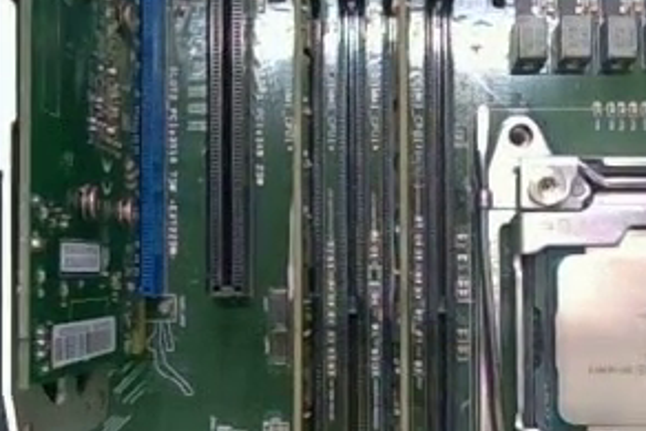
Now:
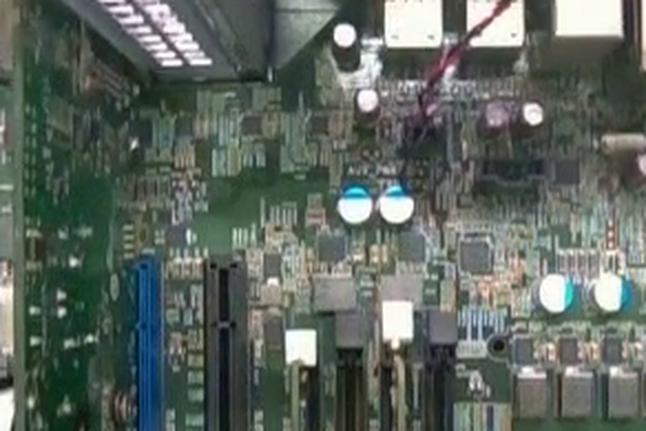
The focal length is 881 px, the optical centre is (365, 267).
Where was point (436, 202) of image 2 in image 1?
out of view
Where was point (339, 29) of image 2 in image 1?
out of view
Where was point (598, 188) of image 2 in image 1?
out of view
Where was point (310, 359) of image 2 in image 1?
out of view
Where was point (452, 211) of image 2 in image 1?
out of view
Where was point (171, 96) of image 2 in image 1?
out of view
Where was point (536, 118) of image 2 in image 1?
out of view
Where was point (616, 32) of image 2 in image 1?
out of view
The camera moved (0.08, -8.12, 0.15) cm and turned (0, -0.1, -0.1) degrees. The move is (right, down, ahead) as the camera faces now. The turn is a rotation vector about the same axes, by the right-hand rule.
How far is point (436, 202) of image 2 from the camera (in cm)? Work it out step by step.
Same point in image 1: out of view, so can't triangulate
Depth ≈ 20.6 cm
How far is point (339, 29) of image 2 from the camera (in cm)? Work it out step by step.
Same point in image 1: out of view, so can't triangulate
Depth ≈ 19.7 cm
